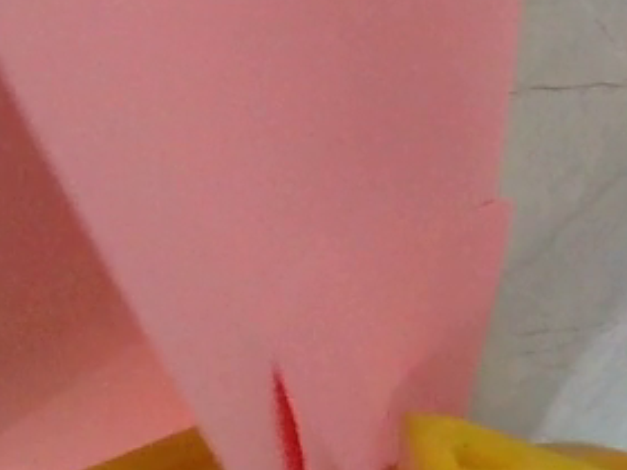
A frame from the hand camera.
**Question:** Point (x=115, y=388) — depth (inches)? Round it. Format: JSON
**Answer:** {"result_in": 4}

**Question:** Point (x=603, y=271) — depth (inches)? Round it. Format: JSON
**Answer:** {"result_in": 7}

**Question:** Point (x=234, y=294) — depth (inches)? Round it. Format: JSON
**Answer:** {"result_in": 4}

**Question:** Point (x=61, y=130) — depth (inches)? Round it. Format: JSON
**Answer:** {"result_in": 4}

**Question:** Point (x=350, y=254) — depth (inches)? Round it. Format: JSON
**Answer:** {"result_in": 5}

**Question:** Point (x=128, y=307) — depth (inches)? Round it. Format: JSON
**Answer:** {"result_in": 4}

